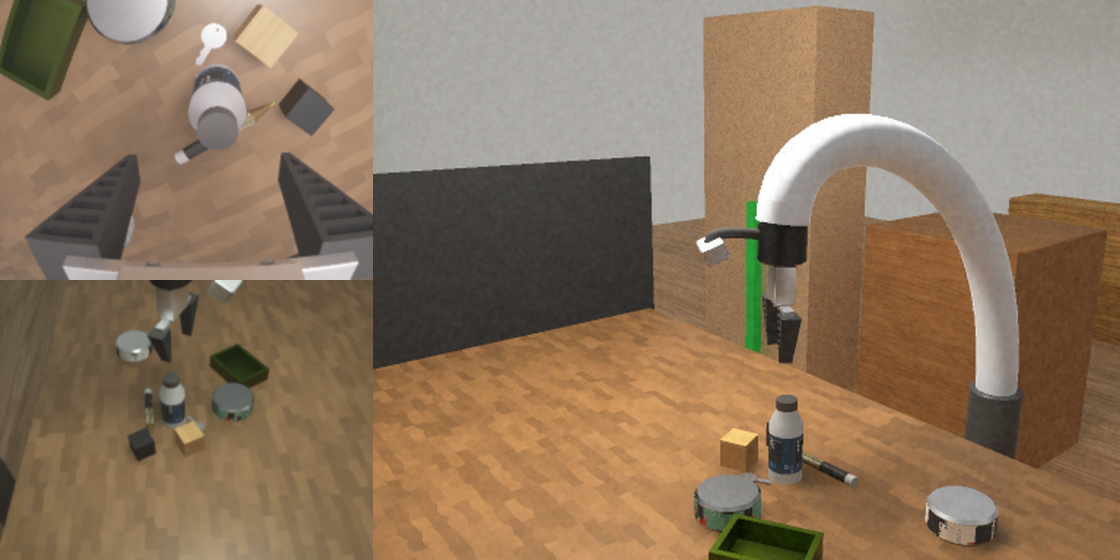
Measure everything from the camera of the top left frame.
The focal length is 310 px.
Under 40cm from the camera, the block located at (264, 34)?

yes

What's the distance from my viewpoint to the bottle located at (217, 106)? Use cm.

22.3cm

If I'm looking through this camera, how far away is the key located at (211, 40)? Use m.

0.297m

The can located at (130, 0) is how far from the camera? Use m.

0.256m

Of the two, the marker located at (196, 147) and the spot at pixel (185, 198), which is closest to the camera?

the marker located at (196, 147)

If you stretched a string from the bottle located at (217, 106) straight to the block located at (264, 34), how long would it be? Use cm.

8.9cm

